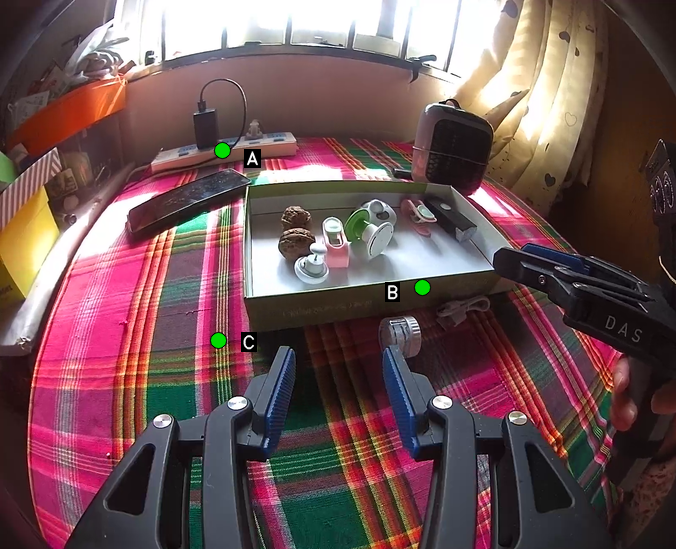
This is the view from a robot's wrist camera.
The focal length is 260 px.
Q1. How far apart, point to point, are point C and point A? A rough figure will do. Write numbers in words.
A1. thirty-four centimetres

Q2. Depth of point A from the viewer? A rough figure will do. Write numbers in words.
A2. thirty-five centimetres

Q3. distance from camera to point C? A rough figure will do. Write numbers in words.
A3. sixteen centimetres

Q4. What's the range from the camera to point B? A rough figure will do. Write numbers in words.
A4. seventeen centimetres

